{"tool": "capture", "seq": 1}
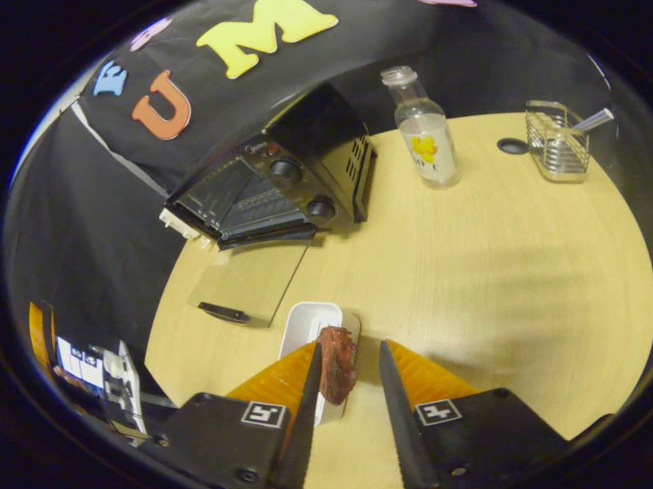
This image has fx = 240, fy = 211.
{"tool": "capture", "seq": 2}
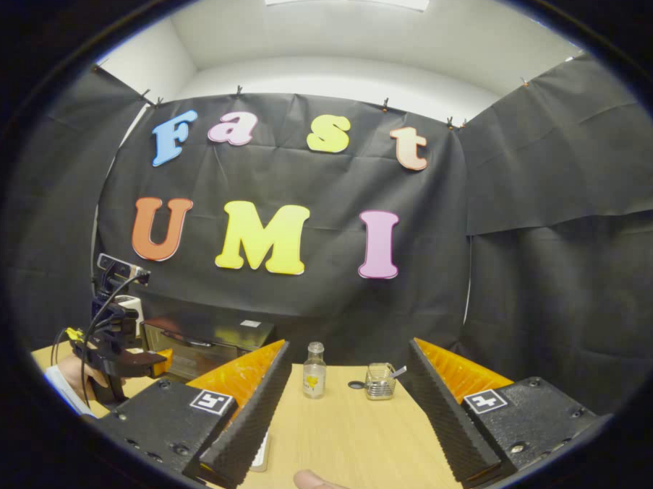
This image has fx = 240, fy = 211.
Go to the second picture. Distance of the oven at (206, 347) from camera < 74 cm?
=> yes
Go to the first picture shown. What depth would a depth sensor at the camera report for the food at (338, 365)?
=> 13.1 cm
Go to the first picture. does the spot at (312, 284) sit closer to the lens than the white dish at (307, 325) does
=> no
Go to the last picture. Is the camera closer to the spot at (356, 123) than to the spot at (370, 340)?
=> no
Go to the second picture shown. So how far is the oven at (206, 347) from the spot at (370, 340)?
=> 66.3 cm
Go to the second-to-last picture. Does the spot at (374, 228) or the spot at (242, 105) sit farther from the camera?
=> the spot at (242, 105)
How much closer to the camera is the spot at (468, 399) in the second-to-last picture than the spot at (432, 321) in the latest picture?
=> 85.5 cm
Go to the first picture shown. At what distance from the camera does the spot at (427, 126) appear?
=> 22.1 cm
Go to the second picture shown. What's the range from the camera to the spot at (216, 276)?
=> 84.9 cm
